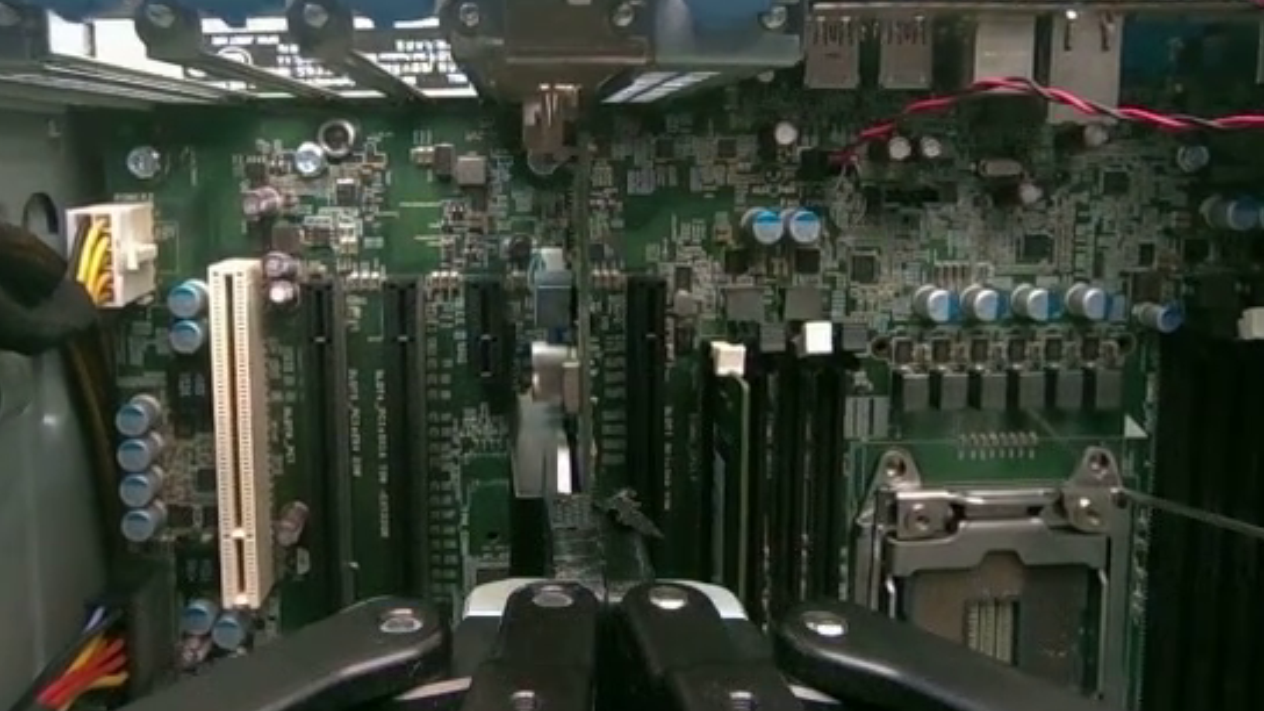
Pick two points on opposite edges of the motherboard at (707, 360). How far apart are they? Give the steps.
Real size ≈ 27.3 cm
Opposite edges: (119, 360), (1158, 360)
Size in pixels = 1158 − 119 = 1039 px
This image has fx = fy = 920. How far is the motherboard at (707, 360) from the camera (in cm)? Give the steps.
Distance from the camera = focal length × real size ÷ size in pixels = 920 × 27.3 ÷ 1039 = 24.2 cm
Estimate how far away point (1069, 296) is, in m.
0.239
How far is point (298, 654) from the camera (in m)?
0.093
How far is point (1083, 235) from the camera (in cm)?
23.9
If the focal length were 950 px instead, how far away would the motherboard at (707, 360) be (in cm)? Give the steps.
Distance from the camera = focal length × real size ÷ size in pixels = 950 × 27.3 ÷ 1039 = 25.0 cm
